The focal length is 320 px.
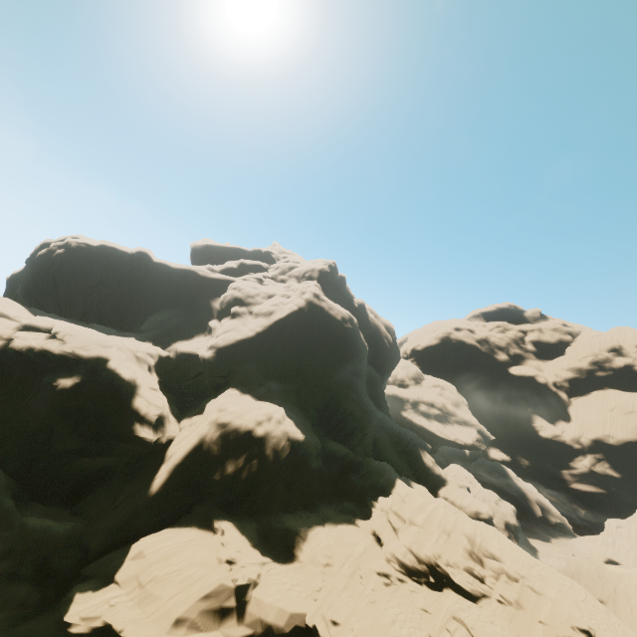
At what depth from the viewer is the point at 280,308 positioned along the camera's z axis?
137 ft

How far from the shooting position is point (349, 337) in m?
44.1

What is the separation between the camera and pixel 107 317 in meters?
43.2

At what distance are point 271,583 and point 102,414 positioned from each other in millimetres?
16119

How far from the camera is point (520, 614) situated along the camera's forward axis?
18703mm

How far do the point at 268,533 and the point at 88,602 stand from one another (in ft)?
34.0

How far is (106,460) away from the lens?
1067 inches

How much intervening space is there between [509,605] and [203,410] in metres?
26.0

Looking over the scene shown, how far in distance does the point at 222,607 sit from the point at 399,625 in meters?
9.33

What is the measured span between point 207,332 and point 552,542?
78.5 meters

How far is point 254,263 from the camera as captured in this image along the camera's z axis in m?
57.5

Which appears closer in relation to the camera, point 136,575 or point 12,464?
point 136,575

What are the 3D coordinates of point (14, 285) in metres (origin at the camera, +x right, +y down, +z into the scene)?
(-45.02, -4.94, 47.16)

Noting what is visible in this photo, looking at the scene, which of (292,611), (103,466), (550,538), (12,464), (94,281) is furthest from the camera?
(550,538)

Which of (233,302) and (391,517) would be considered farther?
(233,302)

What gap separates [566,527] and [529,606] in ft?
248

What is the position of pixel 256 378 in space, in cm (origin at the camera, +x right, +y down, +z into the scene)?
(-688, 666, 3525)

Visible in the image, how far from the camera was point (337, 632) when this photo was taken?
16.2 metres

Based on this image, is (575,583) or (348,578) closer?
(348,578)

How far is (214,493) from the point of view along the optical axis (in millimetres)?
23172

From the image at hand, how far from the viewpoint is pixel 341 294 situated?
6312cm

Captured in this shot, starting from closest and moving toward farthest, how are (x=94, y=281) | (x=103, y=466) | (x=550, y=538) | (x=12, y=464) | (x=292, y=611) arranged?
(x=292, y=611) → (x=12, y=464) → (x=103, y=466) → (x=94, y=281) → (x=550, y=538)

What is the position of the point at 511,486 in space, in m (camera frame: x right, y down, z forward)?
(45.99, 40.05, 76.06)
